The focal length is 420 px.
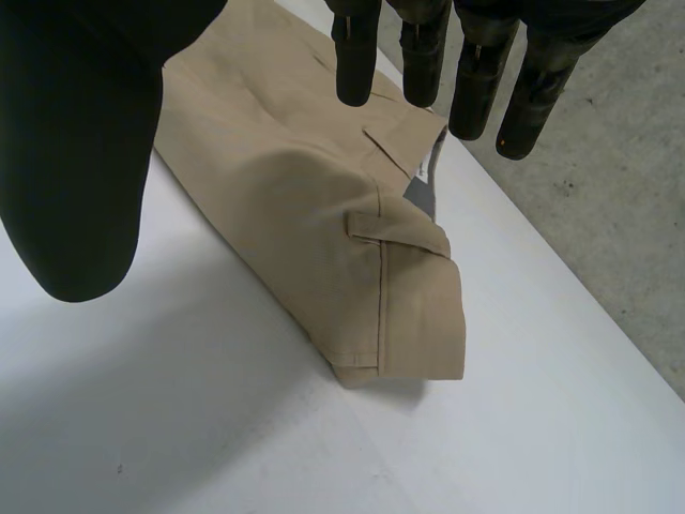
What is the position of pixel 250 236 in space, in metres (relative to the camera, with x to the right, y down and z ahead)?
(-0.044, -0.009, 0.210)

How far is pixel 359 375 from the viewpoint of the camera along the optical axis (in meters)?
0.20

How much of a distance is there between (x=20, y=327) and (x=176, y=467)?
73 mm

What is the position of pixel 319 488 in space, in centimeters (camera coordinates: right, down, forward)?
(-0.8, 9.8, 17.5)

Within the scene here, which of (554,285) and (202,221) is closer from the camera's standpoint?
(202,221)

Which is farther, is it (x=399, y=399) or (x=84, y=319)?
(x=399, y=399)

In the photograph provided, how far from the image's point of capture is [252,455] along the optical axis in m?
0.17

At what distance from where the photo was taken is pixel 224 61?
257mm

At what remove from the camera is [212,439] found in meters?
0.16

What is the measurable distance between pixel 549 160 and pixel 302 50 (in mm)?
414

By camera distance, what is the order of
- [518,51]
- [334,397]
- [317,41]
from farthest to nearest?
[518,51] → [317,41] → [334,397]

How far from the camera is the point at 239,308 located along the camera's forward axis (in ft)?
0.65

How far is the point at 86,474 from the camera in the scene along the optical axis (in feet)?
0.43

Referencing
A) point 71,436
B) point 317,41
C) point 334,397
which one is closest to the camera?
point 71,436

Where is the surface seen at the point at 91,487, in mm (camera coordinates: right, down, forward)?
(-78, 73, 131)

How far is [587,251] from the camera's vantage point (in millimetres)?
616

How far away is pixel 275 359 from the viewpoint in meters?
0.20

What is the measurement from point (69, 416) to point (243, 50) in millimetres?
230

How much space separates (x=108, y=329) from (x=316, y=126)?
0.20m

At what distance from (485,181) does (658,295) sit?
0.28 metres

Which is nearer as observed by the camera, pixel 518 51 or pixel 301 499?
pixel 301 499

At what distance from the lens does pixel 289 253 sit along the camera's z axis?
0.21 metres

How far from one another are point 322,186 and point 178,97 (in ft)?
0.30
